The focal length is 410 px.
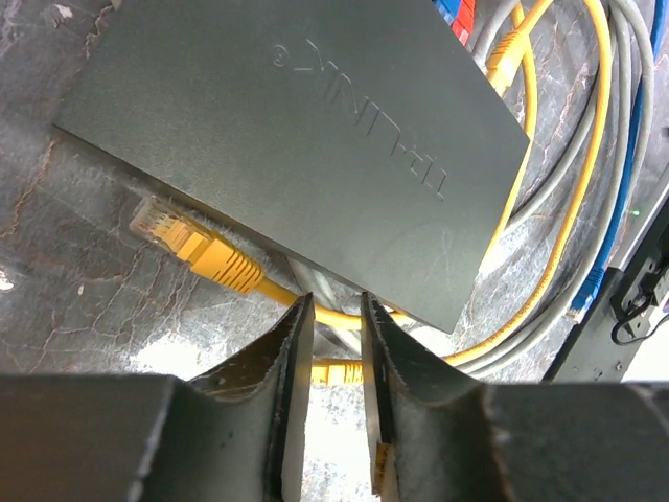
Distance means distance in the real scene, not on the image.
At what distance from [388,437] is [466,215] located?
12.1cm

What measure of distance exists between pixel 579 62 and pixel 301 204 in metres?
0.230

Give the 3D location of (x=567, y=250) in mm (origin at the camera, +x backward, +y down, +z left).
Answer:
(-293, -2, -163)

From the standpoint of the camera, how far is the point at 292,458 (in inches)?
3.47

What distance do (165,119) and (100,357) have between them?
0.297 ft

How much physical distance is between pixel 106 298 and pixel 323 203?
0.081m

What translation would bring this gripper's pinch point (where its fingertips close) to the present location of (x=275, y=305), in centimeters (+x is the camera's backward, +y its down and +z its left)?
(-2.5, 0.4, 2.6)

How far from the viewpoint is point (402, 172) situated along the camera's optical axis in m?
0.145

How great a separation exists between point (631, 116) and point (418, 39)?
241 millimetres

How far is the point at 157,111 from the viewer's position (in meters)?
0.096

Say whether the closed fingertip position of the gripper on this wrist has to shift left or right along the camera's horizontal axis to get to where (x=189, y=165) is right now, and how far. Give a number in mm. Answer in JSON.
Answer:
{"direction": "left", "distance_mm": 36}

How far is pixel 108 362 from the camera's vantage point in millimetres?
143

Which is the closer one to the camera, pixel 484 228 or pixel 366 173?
pixel 366 173

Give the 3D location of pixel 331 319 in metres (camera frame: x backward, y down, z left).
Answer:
(-0.164, 0.027, 0.003)

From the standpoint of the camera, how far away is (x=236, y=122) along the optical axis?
0.353 ft

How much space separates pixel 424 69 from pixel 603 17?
0.160 meters

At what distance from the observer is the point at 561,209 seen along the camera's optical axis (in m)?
0.278

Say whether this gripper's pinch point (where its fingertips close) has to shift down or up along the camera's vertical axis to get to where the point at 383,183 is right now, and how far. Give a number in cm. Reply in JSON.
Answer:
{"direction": "up", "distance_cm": 4.2}

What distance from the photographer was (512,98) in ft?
0.735

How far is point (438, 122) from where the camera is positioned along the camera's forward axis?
151 millimetres

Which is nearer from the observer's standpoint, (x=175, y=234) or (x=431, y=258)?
(x=175, y=234)

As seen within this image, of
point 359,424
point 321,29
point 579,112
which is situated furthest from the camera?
point 579,112

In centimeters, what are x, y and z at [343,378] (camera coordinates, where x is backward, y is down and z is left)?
(-18.1, 5.5, -0.1)

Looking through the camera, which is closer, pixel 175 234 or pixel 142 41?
pixel 142 41

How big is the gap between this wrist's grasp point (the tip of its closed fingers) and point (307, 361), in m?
0.031

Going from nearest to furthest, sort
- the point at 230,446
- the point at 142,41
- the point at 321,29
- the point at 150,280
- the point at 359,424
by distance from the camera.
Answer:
the point at 230,446
the point at 142,41
the point at 321,29
the point at 150,280
the point at 359,424

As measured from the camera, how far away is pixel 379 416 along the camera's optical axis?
80 mm
